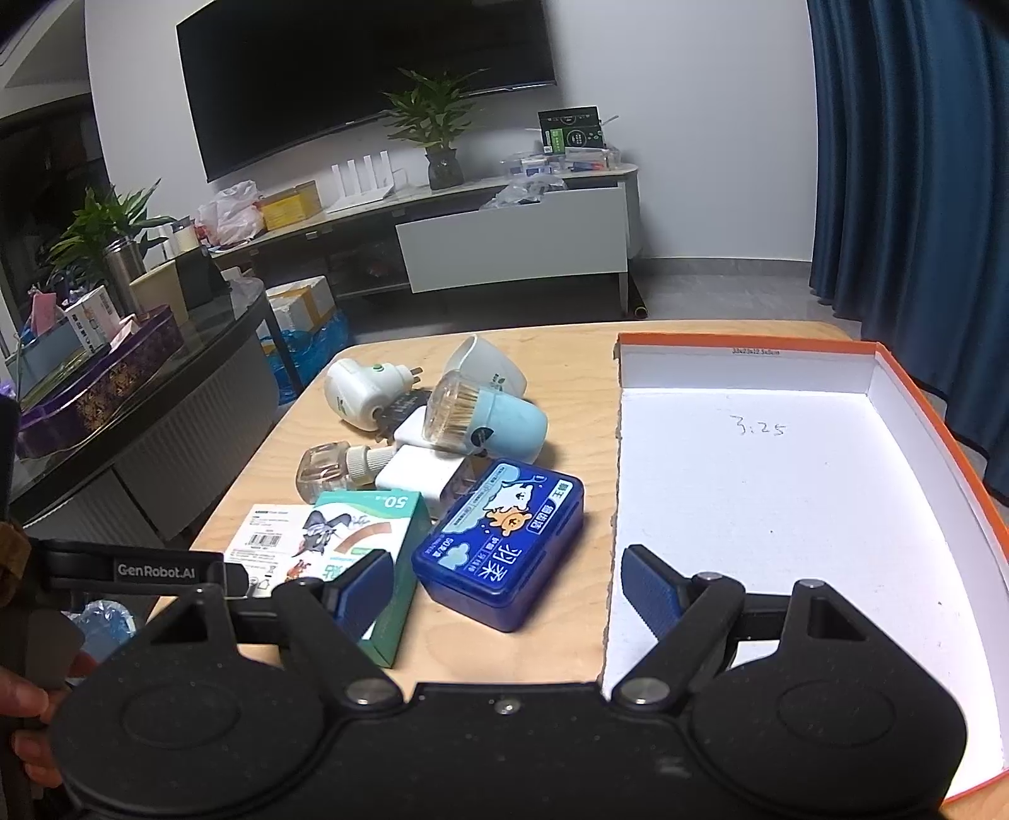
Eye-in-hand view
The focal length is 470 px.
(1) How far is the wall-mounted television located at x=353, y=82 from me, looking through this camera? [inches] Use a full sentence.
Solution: The camera sees the wall-mounted television located at x=353, y=82 at a depth of 45.9 inches.
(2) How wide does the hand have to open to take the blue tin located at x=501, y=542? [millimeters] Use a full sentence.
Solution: The blue tin located at x=501, y=542 is approximately 61 millimeters in width.
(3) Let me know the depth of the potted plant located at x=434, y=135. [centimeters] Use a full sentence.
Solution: The potted plant located at x=434, y=135 has a depth from the camera of 117.0 centimeters.
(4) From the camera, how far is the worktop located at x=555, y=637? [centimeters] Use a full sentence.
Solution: In this image, the depth of the worktop located at x=555, y=637 is roughly 21.5 centimeters.
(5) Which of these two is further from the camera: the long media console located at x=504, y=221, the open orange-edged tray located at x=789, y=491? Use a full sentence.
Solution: Of the pair the long media console located at x=504, y=221 and the open orange-edged tray located at x=789, y=491, the one farther out is the long media console.
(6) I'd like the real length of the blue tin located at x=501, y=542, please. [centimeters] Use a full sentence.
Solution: Judging from the image, the blue tin located at x=501, y=542 is about 9.1 centimeters long.
